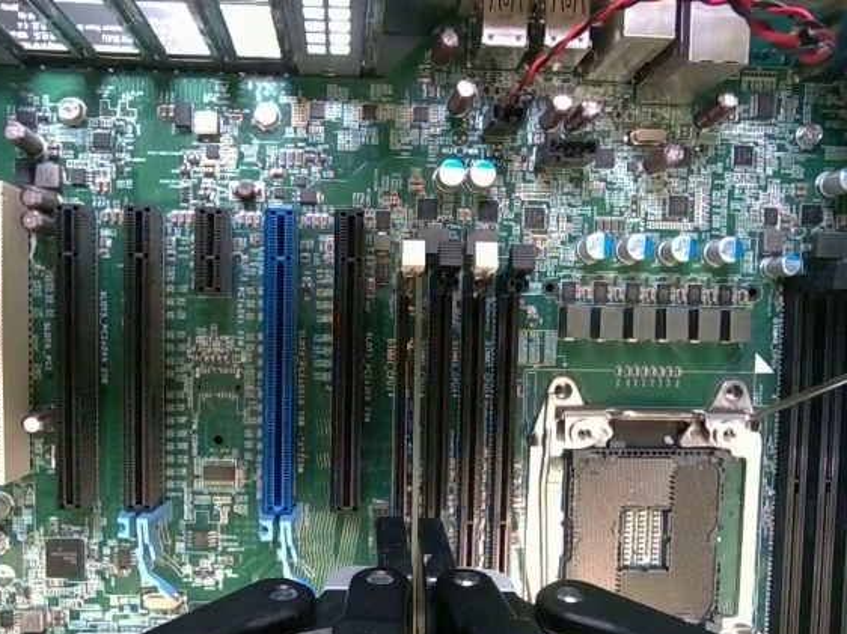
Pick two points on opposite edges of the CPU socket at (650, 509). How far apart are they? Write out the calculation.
True size: about 7.9 cm
Endpoints: (520, 506), (758, 513)
Size in the image = sqrt((758 - 520)^2 + (513 - 506)^2) = 238 px
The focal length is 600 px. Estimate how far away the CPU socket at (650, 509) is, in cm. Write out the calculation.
Distance from the camera = focal length * true size / size in the image = 600 * 7.9 / 238 = 19.9 cm
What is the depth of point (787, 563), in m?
0.19
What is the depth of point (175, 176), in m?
0.18
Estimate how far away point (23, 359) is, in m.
0.17
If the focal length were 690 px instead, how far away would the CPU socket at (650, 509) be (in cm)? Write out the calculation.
Distance from the camera = focal length * true size / size in the image = 690 * 7.9 / 238 = 22.9 cm
